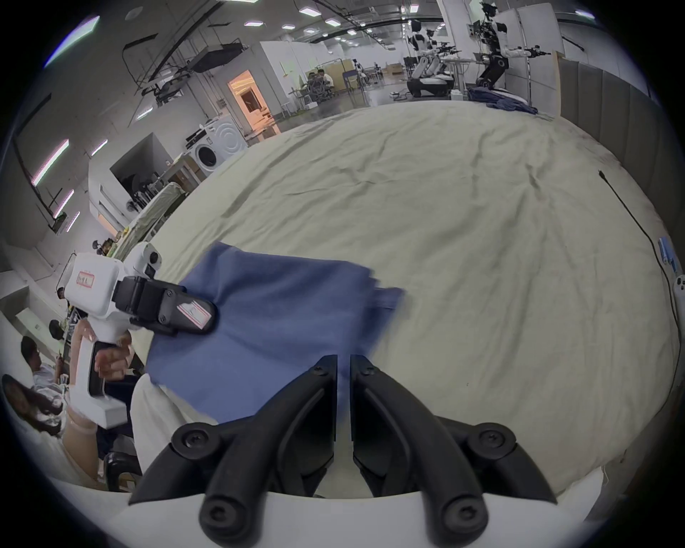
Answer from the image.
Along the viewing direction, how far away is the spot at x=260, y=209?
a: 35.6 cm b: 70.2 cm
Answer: a
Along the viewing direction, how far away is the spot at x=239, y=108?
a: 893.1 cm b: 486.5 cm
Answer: b
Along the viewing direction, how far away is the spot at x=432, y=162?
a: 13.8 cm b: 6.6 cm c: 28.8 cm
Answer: c
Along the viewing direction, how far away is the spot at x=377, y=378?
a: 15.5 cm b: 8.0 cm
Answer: b
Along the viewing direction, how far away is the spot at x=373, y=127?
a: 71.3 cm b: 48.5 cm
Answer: b
